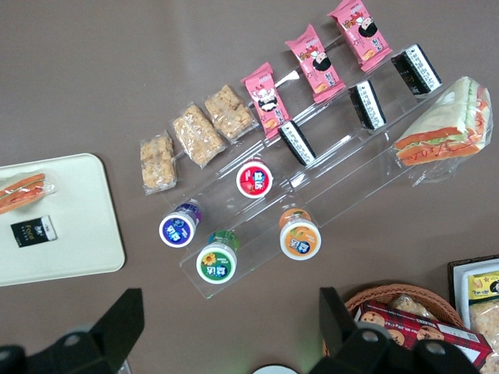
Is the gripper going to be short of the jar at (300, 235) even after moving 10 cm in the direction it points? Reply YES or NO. YES.
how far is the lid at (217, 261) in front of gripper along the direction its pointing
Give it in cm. Approximately 25.3 cm.
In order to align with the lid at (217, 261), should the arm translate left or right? Left.
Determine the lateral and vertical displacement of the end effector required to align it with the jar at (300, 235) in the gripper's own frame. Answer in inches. 2.8 in to the right, then 1.7 in down.
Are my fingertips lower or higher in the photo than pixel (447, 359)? Higher.
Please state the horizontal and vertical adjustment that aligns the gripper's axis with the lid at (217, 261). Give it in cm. 4.1 cm to the left, then 8.2 cm down.
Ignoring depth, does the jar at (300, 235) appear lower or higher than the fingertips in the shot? Higher.
